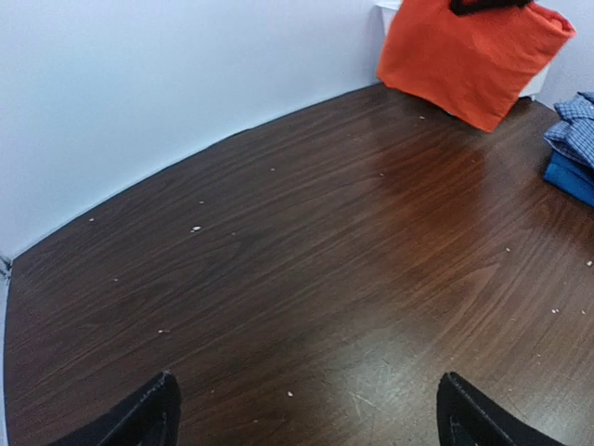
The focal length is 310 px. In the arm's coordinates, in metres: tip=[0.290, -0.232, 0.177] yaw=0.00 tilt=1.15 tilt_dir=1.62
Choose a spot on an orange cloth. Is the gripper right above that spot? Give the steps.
Orange cloth: pixel (471, 64)
Where the gripper would land: (330, 434)
Offset right in the image ~ 0.194 m
Offset up in the image ~ 0.326 m
Image right, in the arm's axes = (cos(yaw), sin(yaw)) = (cos(0.00), sin(0.00)) = (1.000, 0.000)
Image up, in the arm's axes = (-sin(yaw), cos(yaw)) = (0.000, 1.000)
Move = offset right * image right + offset up * image up = 0.194 * (1.000, 0.000) + 0.326 * (0.000, 1.000) = (0.194, 0.326) m
New position = tip + move = (0.290, -0.232) + (0.194, 0.326) = (0.484, 0.094) m
Length of the move = sqrt(0.194**2 + 0.326**2) = 0.379 m
Lined up (within 0.02 m)? 0.379 >= 0.02, so no
